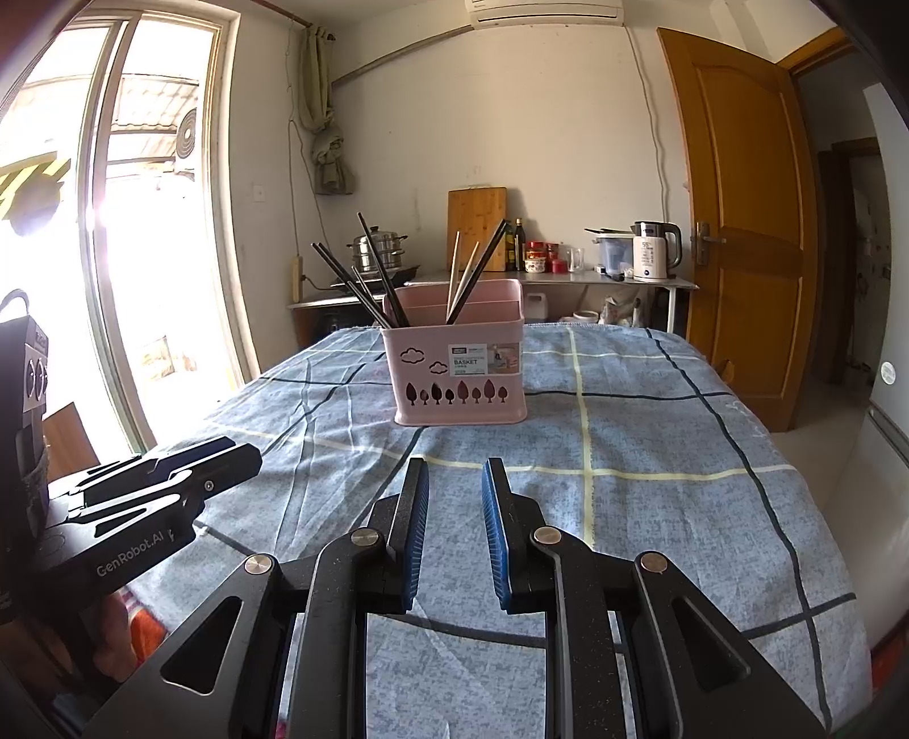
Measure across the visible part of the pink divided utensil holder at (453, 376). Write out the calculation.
Physical span ≈ 13.7 cm
Opposite edges: (387, 355), (520, 350)
Apparent span = √((520 - 387)² + (355 - 350)²) = 133 px
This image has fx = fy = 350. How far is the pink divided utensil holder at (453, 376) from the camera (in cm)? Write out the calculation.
Distance = focal length · physical span / apparent span = 350 · 13.7 / 133 = 36.1 cm
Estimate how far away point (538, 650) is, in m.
0.141
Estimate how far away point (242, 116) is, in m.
1.043
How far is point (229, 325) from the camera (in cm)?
135.8
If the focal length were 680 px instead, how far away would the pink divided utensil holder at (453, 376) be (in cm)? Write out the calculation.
Distance = focal length · physical span / apparent span = 680 · 13.7 / 133 = 70.0 cm
